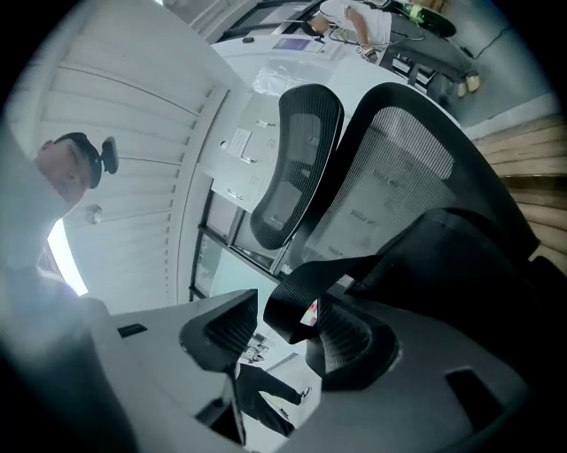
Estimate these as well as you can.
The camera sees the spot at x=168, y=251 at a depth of 2.00 m.
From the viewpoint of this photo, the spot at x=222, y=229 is 2.10 m away.
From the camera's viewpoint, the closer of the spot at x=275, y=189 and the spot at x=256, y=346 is the spot at x=275, y=189.
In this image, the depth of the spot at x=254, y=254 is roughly 1.98 m.
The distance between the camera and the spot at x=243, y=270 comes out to 2.05 m.
